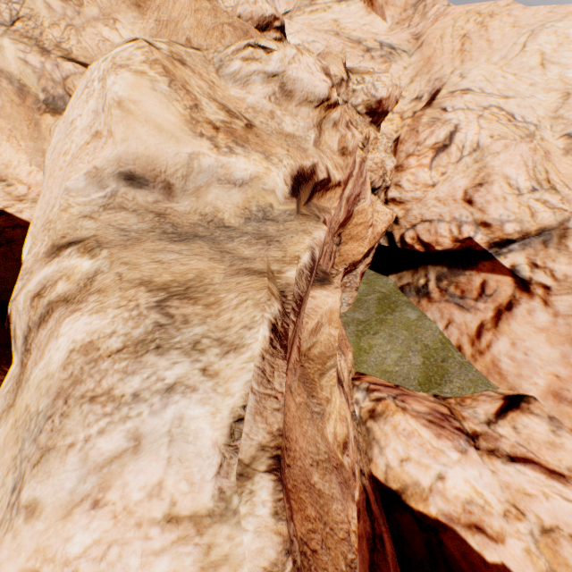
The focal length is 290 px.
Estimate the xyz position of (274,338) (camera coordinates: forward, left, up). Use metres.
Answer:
(2.08, 0.08, -0.38)

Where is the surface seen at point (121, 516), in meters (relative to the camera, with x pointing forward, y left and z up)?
(1.41, 0.81, -1.13)

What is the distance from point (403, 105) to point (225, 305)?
21.4m

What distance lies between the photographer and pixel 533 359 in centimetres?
1079

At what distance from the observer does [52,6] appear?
1102cm

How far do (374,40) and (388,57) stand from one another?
2.60 m

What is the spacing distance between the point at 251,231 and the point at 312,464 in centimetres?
284

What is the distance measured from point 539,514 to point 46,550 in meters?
11.8

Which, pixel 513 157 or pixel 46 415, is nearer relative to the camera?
pixel 46 415

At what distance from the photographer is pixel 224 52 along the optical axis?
5.90 metres

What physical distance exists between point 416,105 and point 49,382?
21258 mm

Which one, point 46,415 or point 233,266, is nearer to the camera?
point 46,415

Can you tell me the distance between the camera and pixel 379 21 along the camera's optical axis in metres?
25.5

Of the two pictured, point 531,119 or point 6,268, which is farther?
point 531,119

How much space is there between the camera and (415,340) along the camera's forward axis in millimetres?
13734

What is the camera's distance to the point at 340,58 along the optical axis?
11953 millimetres

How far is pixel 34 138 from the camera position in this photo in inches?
391

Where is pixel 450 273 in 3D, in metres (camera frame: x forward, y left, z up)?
(14.14, -8.11, 0.64)

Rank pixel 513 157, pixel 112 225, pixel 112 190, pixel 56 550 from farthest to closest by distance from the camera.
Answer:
pixel 513 157, pixel 112 190, pixel 112 225, pixel 56 550

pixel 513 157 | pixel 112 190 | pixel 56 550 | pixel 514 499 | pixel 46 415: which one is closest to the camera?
pixel 56 550

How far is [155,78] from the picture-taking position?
4.14 meters

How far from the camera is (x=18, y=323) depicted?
3336 mm

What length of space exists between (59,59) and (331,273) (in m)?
12.9
